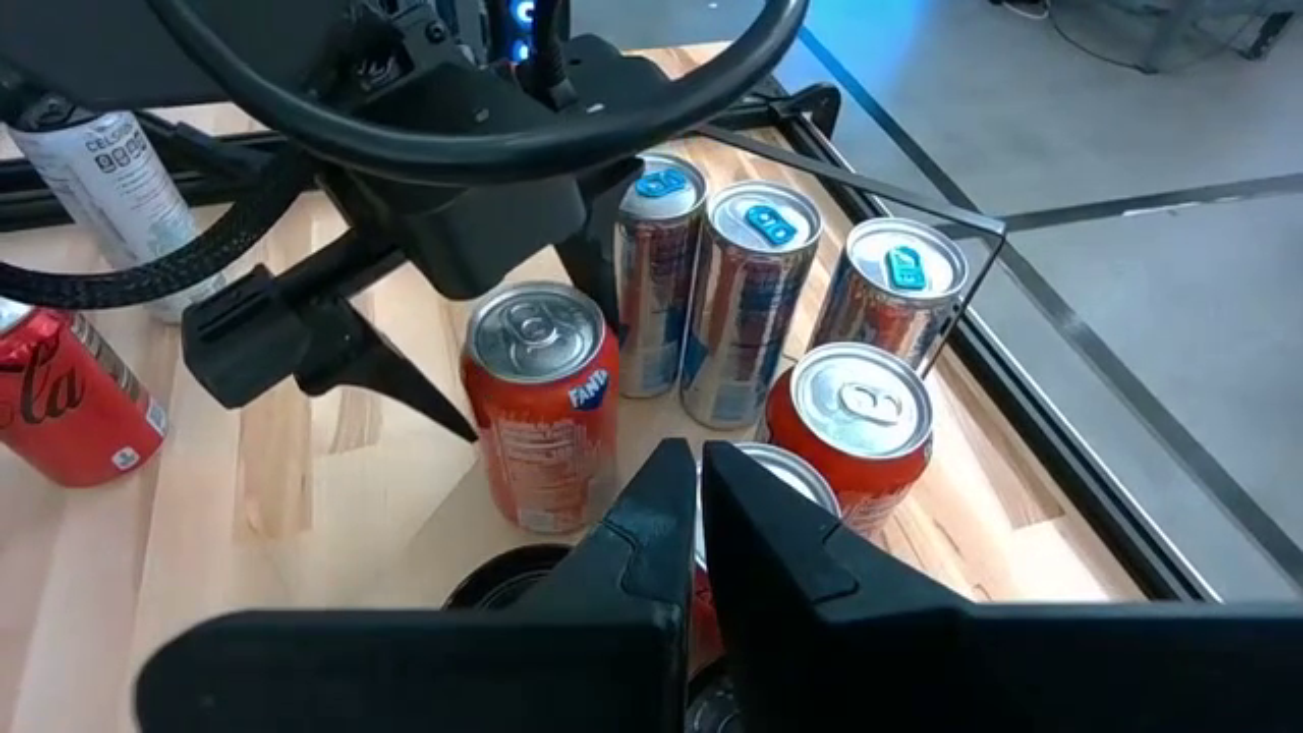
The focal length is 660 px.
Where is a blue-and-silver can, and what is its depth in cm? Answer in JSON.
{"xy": [762, 231], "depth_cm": 29.2}
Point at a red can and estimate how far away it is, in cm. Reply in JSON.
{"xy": [540, 357], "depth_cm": 25.4}
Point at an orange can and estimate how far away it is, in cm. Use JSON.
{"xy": [847, 408], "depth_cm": 24.6}
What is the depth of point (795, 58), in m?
2.668
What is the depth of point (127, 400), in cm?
37.0
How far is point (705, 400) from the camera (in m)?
0.364
